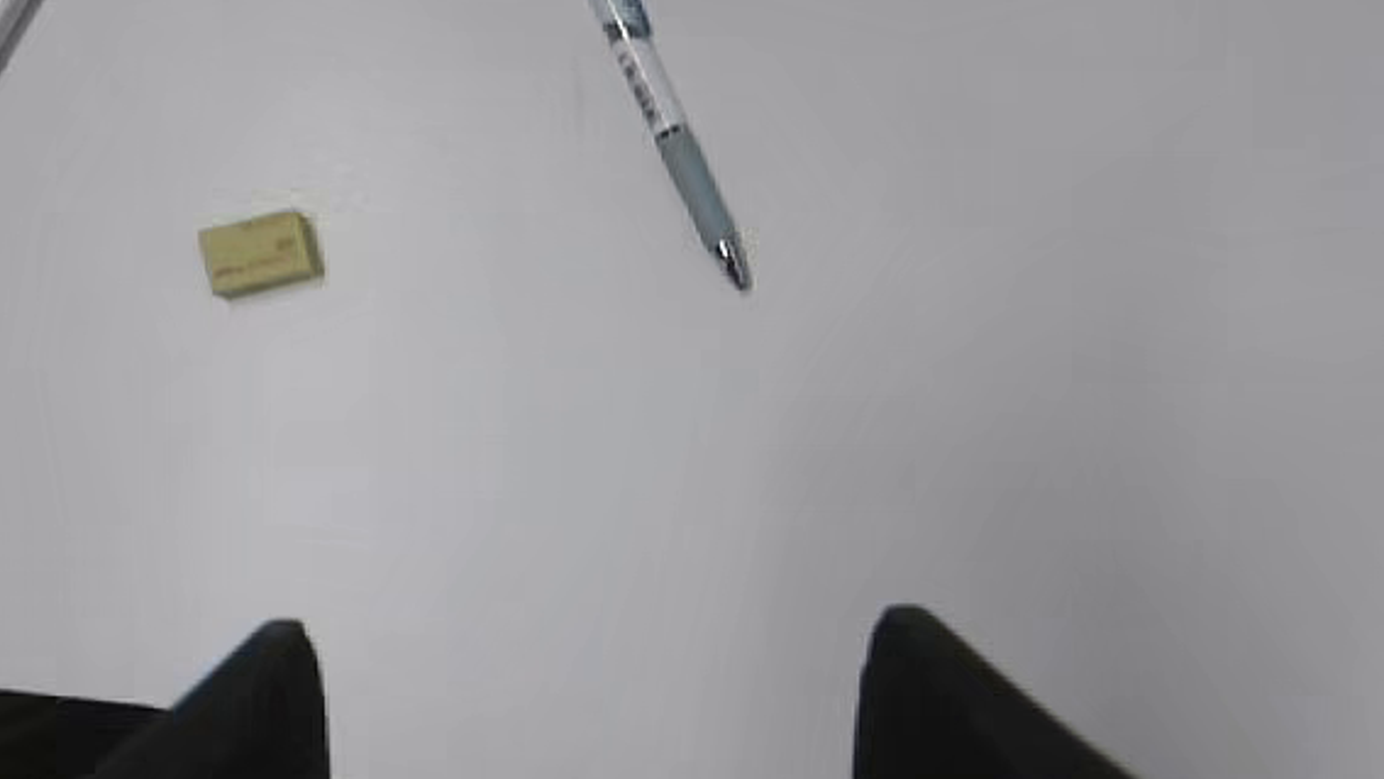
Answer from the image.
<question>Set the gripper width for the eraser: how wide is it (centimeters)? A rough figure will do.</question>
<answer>2</answer>
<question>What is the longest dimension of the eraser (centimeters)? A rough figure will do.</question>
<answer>3</answer>
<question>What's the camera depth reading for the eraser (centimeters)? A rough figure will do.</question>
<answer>37</answer>
